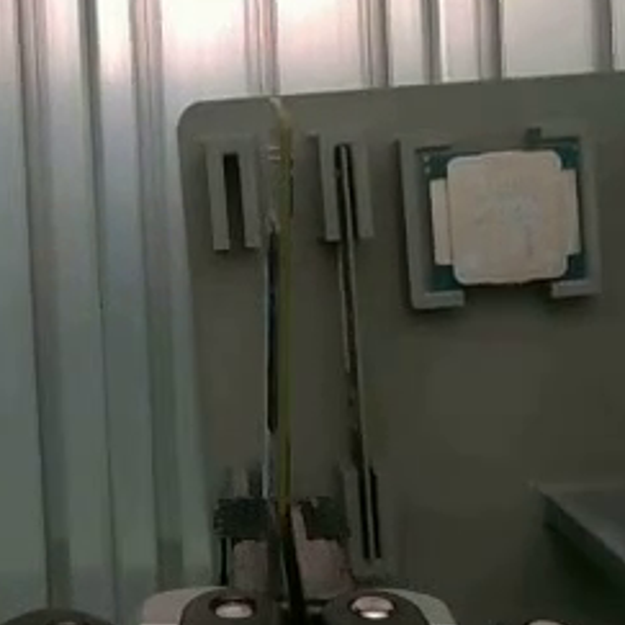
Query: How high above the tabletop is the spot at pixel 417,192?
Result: It's 19 mm up.
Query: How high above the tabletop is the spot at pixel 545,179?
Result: It's 22 mm up.
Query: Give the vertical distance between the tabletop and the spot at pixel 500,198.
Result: Its height is 22 mm.
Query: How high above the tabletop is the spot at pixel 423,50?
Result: Its height is 0 mm.
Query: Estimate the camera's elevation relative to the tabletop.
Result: The camera is at 353 mm.
